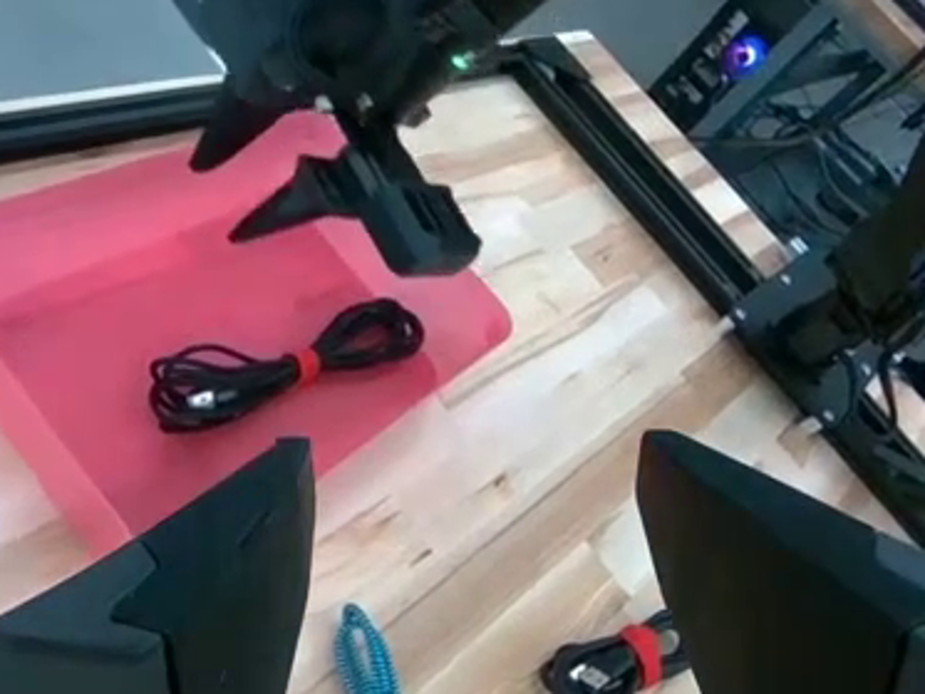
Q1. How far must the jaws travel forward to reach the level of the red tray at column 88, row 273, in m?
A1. 0.321m in the pointing direction.

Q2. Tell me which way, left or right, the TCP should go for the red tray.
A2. Hmm, left.

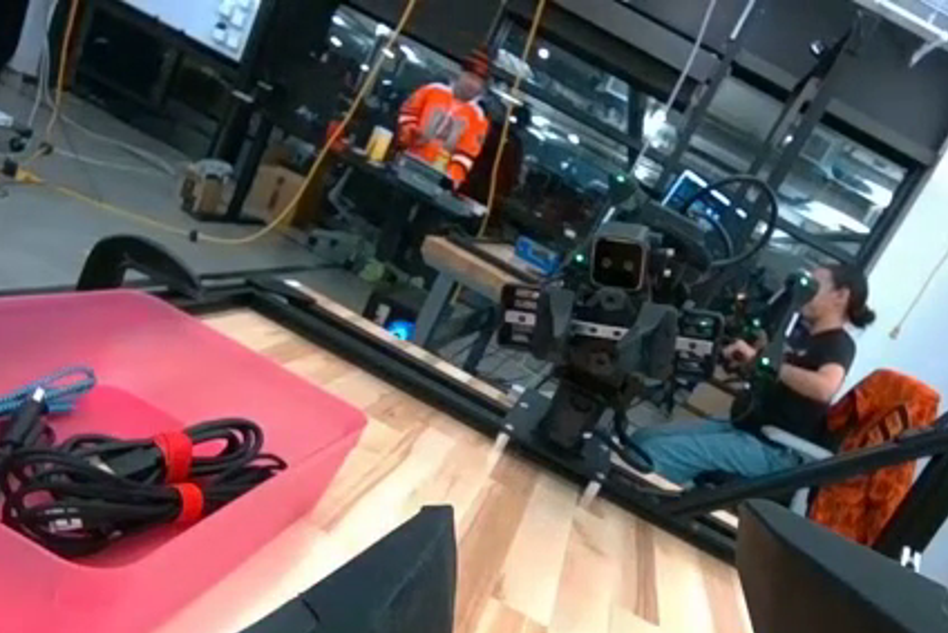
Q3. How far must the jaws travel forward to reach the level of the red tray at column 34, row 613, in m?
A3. 0.110m in the pointing direction.

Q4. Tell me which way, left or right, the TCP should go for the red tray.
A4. Hmm, left.

